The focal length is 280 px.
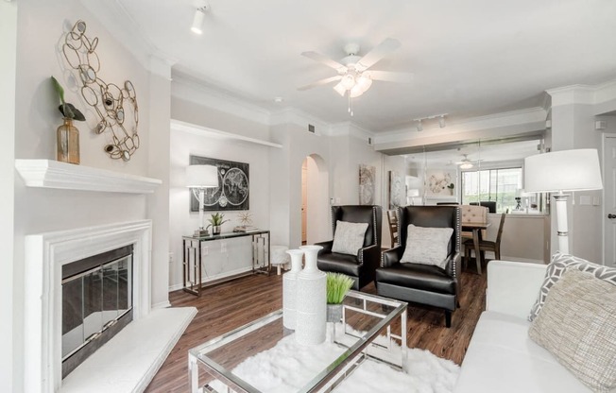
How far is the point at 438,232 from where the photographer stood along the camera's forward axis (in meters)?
2.94

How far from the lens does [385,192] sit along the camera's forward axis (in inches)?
255

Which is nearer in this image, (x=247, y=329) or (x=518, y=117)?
(x=247, y=329)

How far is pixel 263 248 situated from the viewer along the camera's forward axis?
4.48 meters

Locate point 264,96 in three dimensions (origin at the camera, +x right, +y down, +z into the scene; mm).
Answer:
(-624, -1417, 4008)

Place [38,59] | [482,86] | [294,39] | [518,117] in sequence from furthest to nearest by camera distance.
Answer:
[518,117] > [482,86] > [294,39] > [38,59]

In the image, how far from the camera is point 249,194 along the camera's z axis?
4441mm

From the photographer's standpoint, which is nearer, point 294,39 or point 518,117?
point 294,39

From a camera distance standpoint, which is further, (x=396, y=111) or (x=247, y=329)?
(x=396, y=111)

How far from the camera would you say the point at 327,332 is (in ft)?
5.28

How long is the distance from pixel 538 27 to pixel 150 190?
361cm

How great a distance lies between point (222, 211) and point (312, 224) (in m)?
2.02

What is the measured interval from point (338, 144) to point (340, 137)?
0.43 ft

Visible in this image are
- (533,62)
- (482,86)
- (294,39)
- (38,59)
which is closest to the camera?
(38,59)

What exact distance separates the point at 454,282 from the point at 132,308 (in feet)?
9.24

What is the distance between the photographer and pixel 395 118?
5039 mm

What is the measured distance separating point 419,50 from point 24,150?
3.07 meters

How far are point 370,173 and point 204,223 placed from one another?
3606mm

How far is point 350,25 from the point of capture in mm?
2342

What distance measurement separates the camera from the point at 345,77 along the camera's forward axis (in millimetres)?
2662

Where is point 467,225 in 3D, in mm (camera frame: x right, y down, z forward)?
(2587, 468, 4582)

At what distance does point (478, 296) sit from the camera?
332 centimetres

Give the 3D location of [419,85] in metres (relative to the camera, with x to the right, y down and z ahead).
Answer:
(1.41, -1.41, 3.59)
